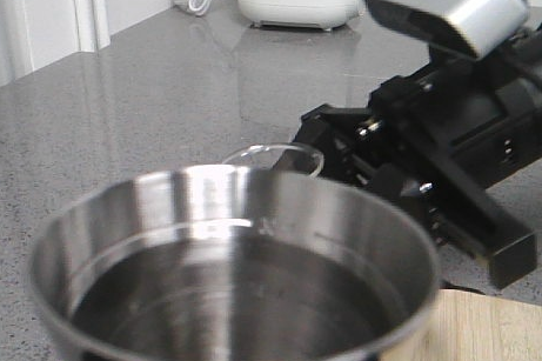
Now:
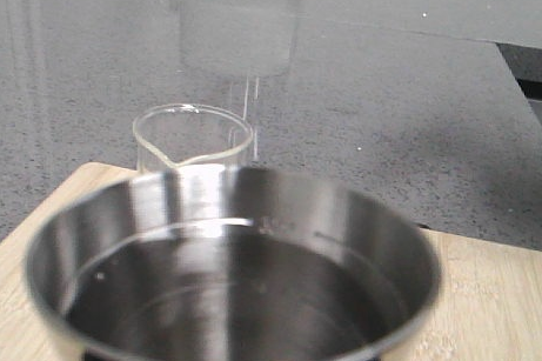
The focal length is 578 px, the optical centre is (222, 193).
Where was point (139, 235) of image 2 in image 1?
moved
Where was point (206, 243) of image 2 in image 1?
moved
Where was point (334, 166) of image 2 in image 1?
hidden
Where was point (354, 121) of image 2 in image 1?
hidden
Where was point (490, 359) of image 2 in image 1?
out of view
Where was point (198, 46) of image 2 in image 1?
[258, 111]
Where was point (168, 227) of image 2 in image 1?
moved
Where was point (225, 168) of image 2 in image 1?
moved
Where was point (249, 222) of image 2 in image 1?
moved
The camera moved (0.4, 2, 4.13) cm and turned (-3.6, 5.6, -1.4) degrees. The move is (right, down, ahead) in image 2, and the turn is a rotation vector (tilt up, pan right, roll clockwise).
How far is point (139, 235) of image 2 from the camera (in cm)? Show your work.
Same point in image 1: it moved, so can't triangulate
Depth by eye ≈ 10.4 cm
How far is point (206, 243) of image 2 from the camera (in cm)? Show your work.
Same point in image 1: it moved, so can't triangulate
Depth by eye ≈ 10.9 cm
